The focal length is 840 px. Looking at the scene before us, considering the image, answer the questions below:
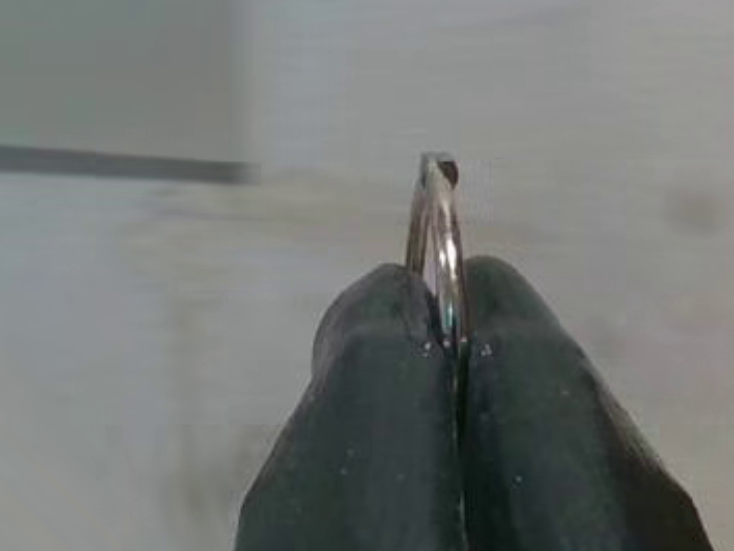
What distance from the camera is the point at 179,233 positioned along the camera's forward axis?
1.125 ft

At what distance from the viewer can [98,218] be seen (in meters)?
0.344

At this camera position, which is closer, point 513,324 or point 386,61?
point 513,324

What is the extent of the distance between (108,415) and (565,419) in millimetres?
344

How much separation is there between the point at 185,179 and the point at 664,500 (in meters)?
0.290

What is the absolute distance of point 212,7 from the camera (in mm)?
306

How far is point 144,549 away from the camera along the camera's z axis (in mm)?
407

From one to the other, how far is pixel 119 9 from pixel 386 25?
100mm

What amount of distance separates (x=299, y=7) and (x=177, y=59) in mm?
51

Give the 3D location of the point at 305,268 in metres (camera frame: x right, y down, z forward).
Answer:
(-0.025, -0.003, 0.343)

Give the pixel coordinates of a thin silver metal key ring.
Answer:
(438, 228)

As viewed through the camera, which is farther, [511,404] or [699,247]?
[699,247]

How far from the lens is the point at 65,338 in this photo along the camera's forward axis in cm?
36.8

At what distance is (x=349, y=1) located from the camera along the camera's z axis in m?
0.302

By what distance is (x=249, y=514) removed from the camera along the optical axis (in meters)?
0.065

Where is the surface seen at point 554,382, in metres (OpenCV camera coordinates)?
(0.016, 0.009, 0.070)

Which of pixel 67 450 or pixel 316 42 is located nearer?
pixel 316 42

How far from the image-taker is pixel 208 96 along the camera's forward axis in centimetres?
31.9
